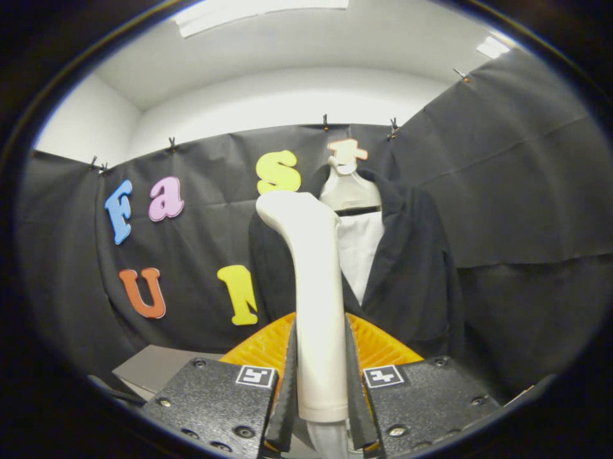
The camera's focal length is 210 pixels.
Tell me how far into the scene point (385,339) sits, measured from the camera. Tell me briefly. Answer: In this image, the depth of point (385,339) is roughly 9.3 cm.
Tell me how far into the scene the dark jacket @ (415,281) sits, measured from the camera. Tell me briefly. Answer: In this image, the depth of the dark jacket @ (415,281) is roughly 33.9 cm.
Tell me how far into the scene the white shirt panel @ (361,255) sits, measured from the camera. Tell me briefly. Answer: In this image, the depth of the white shirt panel @ (361,255) is roughly 36.2 cm.
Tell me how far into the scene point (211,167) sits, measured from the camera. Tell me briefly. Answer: In this image, the depth of point (211,167) is roughly 83.8 cm.
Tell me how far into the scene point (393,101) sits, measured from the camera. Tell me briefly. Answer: In this image, the depth of point (393,101) is roughly 97.5 cm.
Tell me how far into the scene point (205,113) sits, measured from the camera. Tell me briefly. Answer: In this image, the depth of point (205,113) is roughly 86.7 cm.
